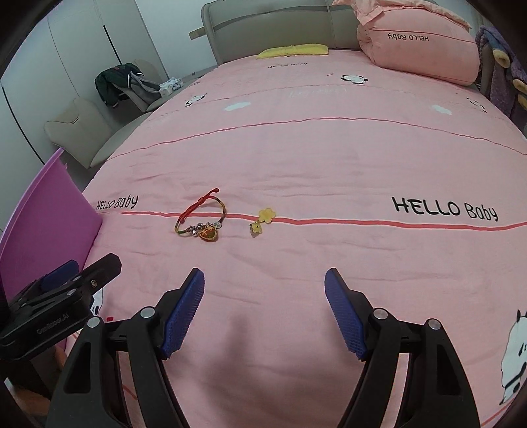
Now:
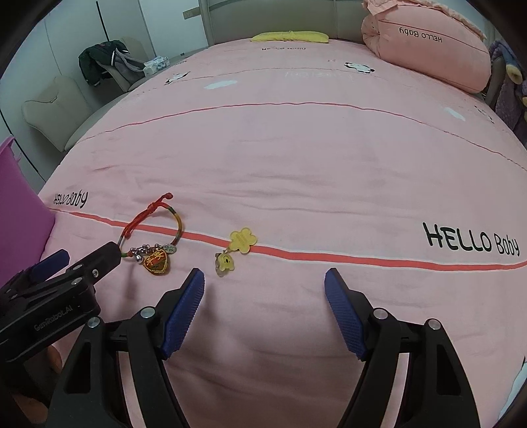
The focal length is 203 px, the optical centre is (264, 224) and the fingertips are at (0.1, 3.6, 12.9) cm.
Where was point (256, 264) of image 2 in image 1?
[276, 228]
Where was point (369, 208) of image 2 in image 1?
[351, 190]
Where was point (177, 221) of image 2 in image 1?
[222, 207]
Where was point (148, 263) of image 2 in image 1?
[203, 234]
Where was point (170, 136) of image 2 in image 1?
[203, 152]
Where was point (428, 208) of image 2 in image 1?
[400, 187]
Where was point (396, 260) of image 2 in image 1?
[369, 220]
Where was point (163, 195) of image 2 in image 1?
[211, 190]
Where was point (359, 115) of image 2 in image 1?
[349, 125]
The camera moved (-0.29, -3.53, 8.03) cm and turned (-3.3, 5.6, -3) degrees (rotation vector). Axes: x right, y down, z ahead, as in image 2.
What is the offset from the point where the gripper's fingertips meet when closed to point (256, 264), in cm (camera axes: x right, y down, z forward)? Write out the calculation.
Same point in image 1: (276, 228)
Lens distortion: small
Corrected for the turn = (276, 228) rotated by (3.3, -5.6, 3) degrees = (256, 216)
Parallax in y = 216 − 264 = -48 px
Pixels from centre = 216 − 224 = -8 px
Depth = (focal length × move down − pixels from centre × move ahead) / parallax = (203 × (-3.53) − (-8) × 8.03) / (-48) = (-716.59 − (-64.24)) / (-48) = -652.35 / (-48) = 13.6 cm
Right of the camera = (x − centre x) × depth / focal length = (256 − 264) × 13.6 / 203 = -0.5 cm
Down from the camera = (y − centre y) × depth / focal length = (264 − 224) × 13.6 / 203 = 2.7 cm
From the fingertips = (right, down, depth) − fingertips = (-0.5, 2.7, 13.6) − (0.1, 3.6, 12.9) = (-0.6, -0.9, 0.7) cm
Would the fingertips close on that exact spot? maybe
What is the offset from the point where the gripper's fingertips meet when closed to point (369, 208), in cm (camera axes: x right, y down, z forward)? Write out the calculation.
Same point in image 1: (351, 190)
Lens distortion: large, but it has little effect on this depth
Corrected for the turn = (351, 190) rotated by (3.3, -5.6, 3) degrees = (331, 183)
Parallax in x = 331 − 369 = -38 px
Pixels from centre = 331 − 264 = 67 px
Depth = (focal length × move right − pixels from centre × move ahead) / parallax = (203 × (-0.29) − 67 × 8.03) / (-38) = (-58.87 − 538.01) / (-38) = -596.88 / (-38) = 15.7 cm
Right of the camera ≈ 9.0 cm
Down from the camera ≈ -1.4 cm
From the fingertips = (right, down, depth) − fingertips = (9.0, -1.4, 15.7) − (0.1, 3.6, 12.9) = (8.9, -5.0, 2.8) cm
Would the fingertips close on that exact spot? no
